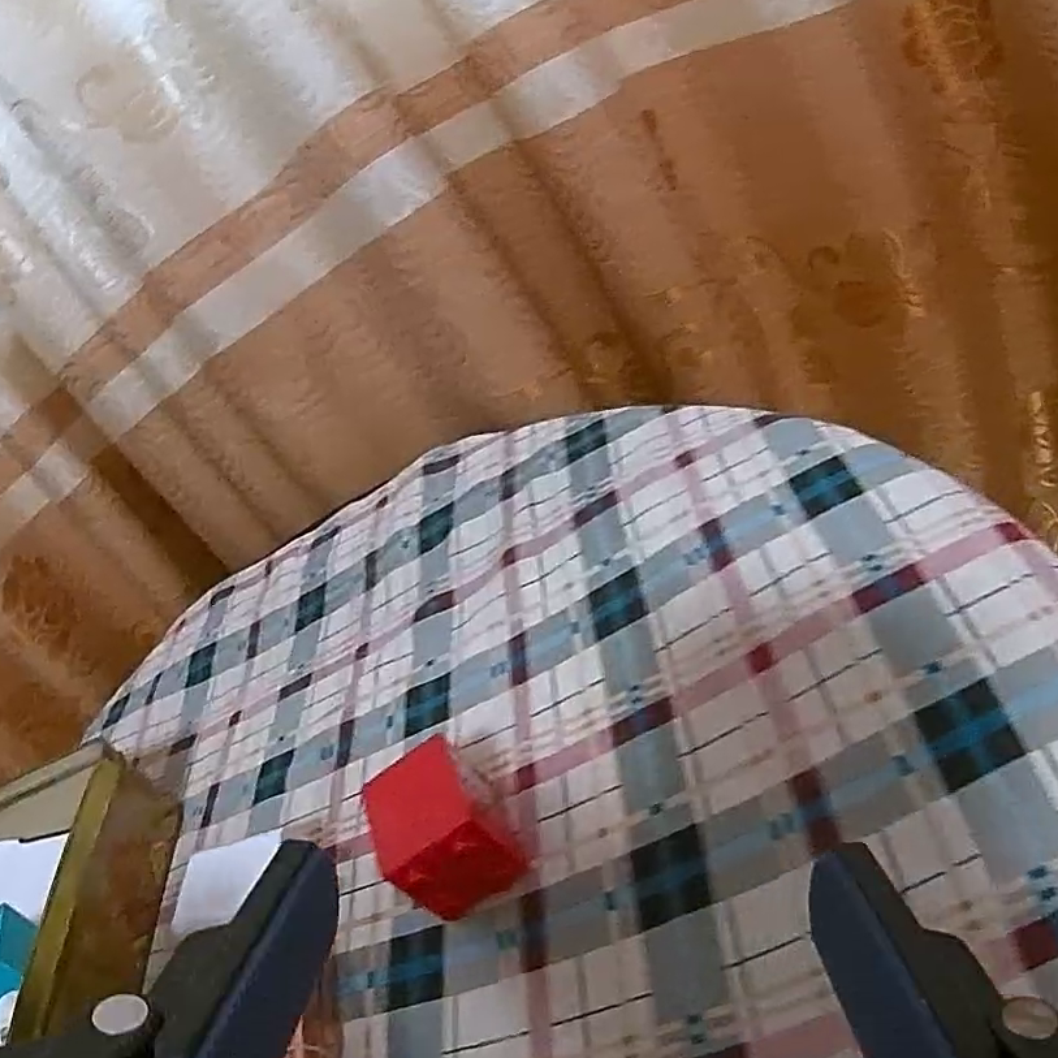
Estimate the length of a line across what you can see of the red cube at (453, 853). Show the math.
Physical size ≈ 5.1 cm
Opposite edges: (385, 766), (492, 903)
Apparent size = sqrt((492 - 385)^2 + (903 - 766)^2) = 174 px
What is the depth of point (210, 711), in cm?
38.8
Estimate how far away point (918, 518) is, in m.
0.221
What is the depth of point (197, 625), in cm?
44.7
